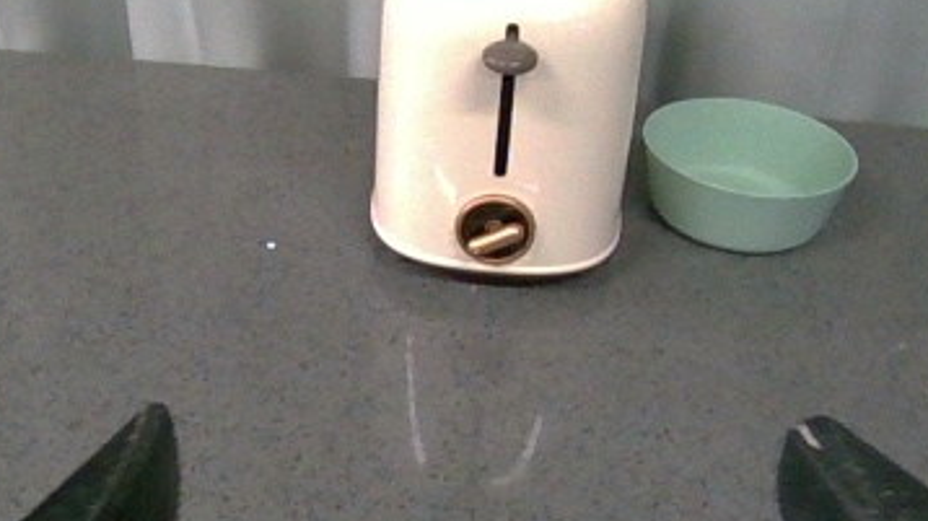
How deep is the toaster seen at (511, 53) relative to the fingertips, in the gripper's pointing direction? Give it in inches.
13.7
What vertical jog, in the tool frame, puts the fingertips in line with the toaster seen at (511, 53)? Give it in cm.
8.8 down
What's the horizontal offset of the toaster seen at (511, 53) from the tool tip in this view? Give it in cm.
4.8 to the right
